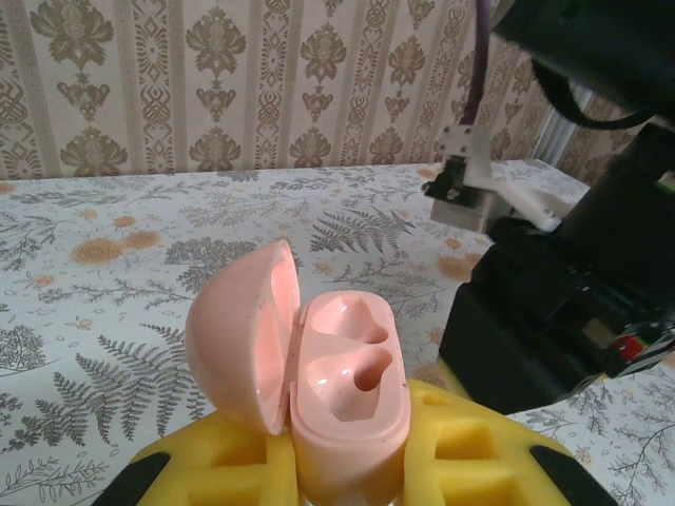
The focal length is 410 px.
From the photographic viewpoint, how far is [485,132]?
0.673 feet

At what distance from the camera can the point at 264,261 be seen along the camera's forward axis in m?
0.080

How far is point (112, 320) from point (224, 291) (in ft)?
0.976

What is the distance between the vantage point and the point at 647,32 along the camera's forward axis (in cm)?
11.6

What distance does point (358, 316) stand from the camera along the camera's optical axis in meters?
0.096

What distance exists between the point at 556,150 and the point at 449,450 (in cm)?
95.5

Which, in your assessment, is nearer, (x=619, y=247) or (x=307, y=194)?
(x=619, y=247)

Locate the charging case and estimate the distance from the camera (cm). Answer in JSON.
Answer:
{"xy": [349, 399], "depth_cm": 7.5}

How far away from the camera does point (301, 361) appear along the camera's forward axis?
75mm

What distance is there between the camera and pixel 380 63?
59.3cm

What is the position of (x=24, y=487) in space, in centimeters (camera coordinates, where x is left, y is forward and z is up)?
(16.8, 21.7, -12.5)

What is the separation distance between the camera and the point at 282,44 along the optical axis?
0.513 m

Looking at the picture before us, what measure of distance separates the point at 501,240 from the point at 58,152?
498 millimetres

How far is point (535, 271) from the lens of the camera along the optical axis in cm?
15.1

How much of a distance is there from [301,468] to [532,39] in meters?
0.138

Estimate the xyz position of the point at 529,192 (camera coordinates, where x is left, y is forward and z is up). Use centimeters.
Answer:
(-8.8, 19.0, 2.8)

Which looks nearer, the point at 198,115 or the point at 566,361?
the point at 566,361

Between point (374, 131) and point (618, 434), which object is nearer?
point (618, 434)
